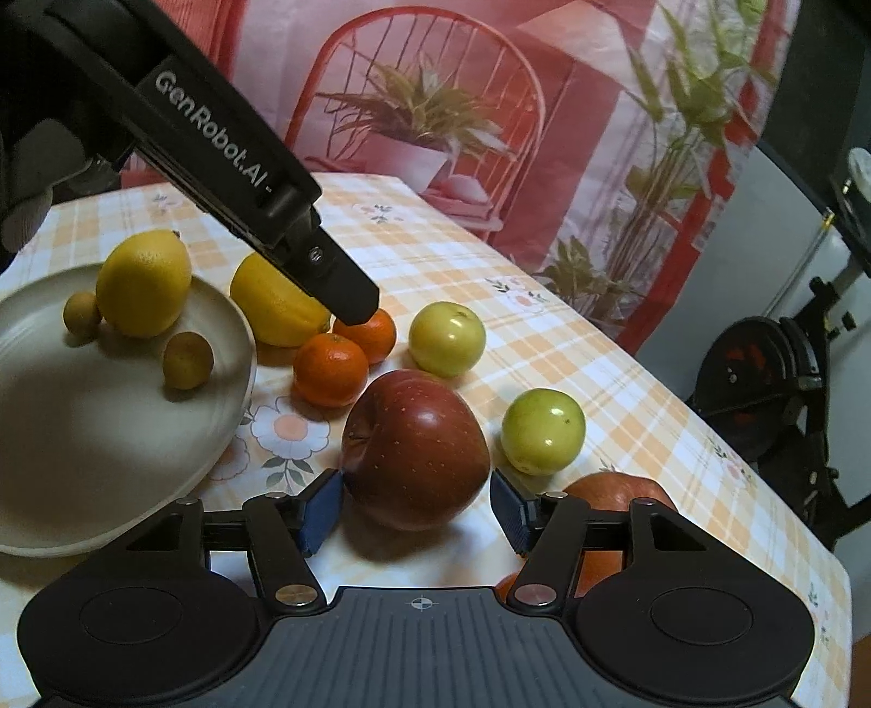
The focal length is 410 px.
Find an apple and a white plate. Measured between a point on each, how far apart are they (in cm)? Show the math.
Apple: at (415, 456), depth ≈ 13.8 cm
White plate: at (98, 446), depth ≈ 14.3 cm
Offset across the image ≈ 14.7 cm
Depth offset = 14.3 − 13.8 = 0.5 cm
Straight-line distance = √(offset across the image² + depth offset²) = √(14.7² + 0.5²) = 14.7 cm
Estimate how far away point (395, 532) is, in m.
0.169
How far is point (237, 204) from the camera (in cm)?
7.5
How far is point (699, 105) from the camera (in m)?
0.518
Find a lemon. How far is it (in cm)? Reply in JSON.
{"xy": [143, 281], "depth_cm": 16.8}
